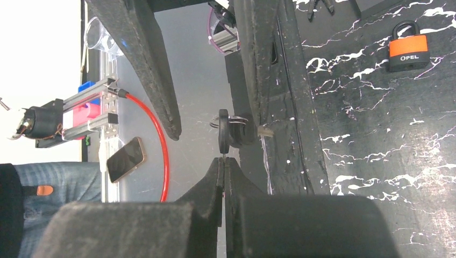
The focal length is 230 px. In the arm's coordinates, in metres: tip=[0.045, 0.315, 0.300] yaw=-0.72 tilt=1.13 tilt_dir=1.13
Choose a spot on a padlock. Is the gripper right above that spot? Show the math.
Padlock: at (409, 51)
Going straight down, the gripper lands at: (311, 168)
Offset right in the picture ≈ 0.150 m
Offset up in the picture ≈ 0.158 m
Picture right, in the arm's axes = (cos(yaw), sin(yaw)) = (cos(-0.72), sin(-0.72)) = (0.752, -0.659)
Picture up, in the arm's axes = (-sin(yaw), cos(yaw)) = (0.659, 0.752)
Move = offset right × picture right + offset up × picture up = 0.150 × (0.752, -0.659) + 0.158 × (0.659, 0.752) = (0.217, 0.020) m
Target = tip + move = (0.045, 0.315) + (0.217, 0.020) = (0.262, 0.335) m
Distance to move = √(0.217² + 0.020²) = 0.218 m
Lined up (within 0.02 m)? 0.218 ≥ 0.02, so no
